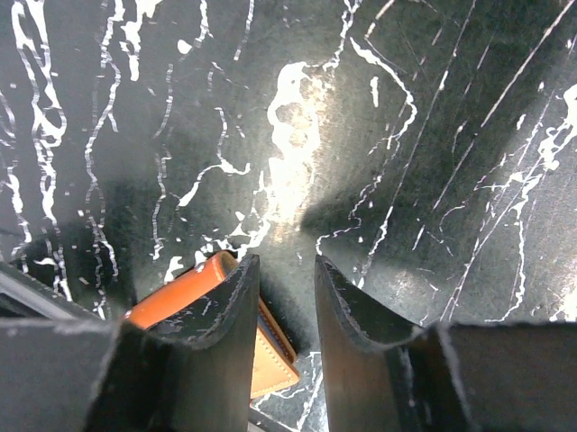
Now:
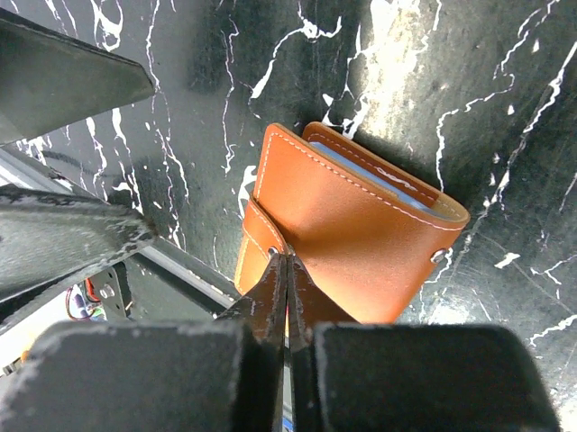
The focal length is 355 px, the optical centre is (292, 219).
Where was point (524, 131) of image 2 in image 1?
[369, 253]
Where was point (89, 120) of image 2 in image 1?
[17, 200]
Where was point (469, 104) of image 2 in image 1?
[335, 233]
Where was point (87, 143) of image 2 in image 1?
[10, 216]
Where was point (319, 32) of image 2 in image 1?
[233, 170]
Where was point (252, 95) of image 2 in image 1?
[180, 204]
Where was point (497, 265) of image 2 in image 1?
hidden
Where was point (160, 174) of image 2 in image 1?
[88, 254]
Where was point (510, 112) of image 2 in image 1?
[361, 240]
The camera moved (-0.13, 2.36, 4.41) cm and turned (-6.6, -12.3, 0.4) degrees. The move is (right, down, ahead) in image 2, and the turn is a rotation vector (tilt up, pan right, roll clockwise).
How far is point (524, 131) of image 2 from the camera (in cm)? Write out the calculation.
In image 1: (369, 253)
Lens distortion: small
Corrected for the turn = (369, 253) rotated by (6.6, 12.3, -0.4) degrees = (454, 212)
Parallax in y = 212 - 131 = 81 px
Pixels from centre = 212 - 219 = -7 px
Depth = (focal length · move down - pixels from centre · move ahead) / parallax = (355 · 2.36 - (-7) · 4.41) / 81 = (837.8 - (-30.87)) / 81 = 868.67 / 81 = 10.7 cm
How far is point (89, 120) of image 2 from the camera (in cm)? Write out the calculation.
In image 1: (17, 200)
Lens distortion: small
Corrected for the turn = (17, 200) rotated by (6.6, 12.3, -0.4) degrees = (120, 165)
Parallax in y = 165 - 120 = 45 px
Pixels from centre = 165 - 219 = -54 px
Depth = (focal length · move down - pixels from centre · move ahead) / parallax = (355 · 2.36 - (-54) · 4.41) / 45 = (837.8 - (-238.14)) / 45 = 1075.94 / 45 = 23.9 cm
